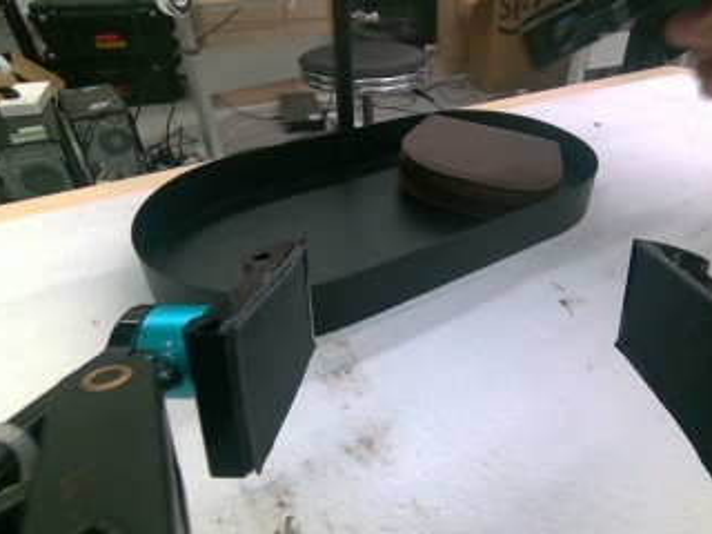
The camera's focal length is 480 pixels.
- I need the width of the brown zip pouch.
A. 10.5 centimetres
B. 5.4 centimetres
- A
